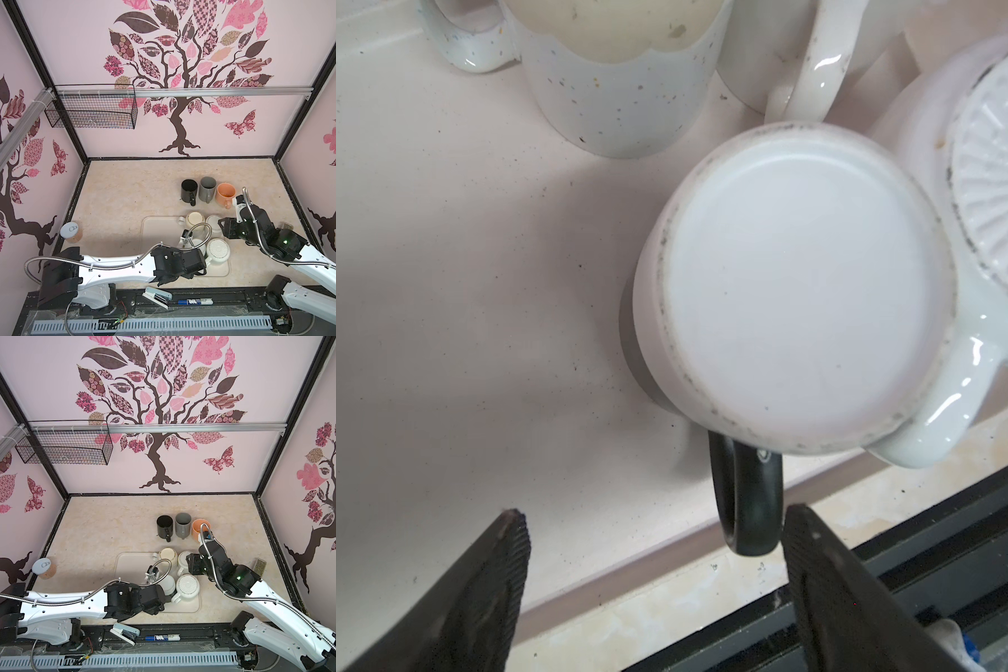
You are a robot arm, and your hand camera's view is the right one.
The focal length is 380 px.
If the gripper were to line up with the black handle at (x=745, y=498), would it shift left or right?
right
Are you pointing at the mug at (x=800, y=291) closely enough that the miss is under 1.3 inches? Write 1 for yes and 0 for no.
0
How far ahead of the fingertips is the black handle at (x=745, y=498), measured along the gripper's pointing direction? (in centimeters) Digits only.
1.8
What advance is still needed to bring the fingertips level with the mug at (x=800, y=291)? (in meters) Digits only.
0.013
